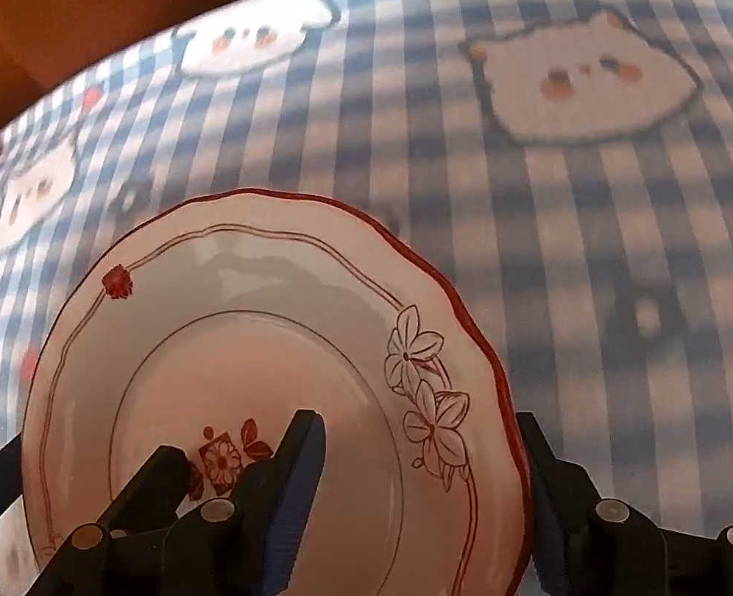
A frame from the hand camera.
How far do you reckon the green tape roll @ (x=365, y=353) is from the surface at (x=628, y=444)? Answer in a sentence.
I can't tell, because I don't see any green tape roll.
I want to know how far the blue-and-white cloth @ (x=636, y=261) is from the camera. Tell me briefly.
Somewhere near 13.0 cm.
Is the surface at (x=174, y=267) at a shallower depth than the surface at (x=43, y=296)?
Yes.
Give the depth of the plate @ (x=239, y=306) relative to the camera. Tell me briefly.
Roughly 13.8 cm from the viewpoint.
